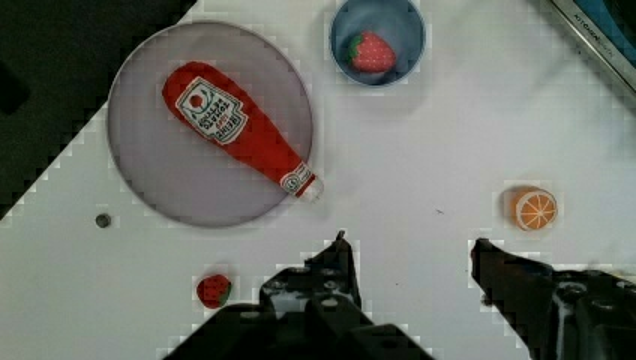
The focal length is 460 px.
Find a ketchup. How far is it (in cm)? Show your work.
Pixel: (240, 128)
Edge pixels: (172, 74), (322, 187)
Apparent size = √((322 - 172)² + (187 - 74)²) = 188 px
Physical size ≈ 21.2 cm
Distance from the camera = focal length × physical size / apparent size = 460 × 21.2 / 188 = 51.9 cm
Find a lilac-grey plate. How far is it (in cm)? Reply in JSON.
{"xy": [165, 173], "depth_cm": 56.2}
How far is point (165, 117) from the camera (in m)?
0.552
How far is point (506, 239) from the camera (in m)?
0.589
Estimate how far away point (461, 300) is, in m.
0.582
